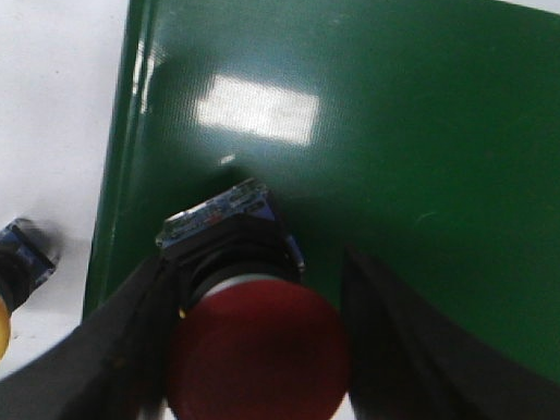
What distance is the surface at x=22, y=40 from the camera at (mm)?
230
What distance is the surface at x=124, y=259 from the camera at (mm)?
191
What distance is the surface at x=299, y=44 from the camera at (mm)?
186
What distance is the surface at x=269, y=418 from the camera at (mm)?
109
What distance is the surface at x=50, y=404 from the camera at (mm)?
65
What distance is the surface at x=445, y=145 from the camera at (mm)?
205
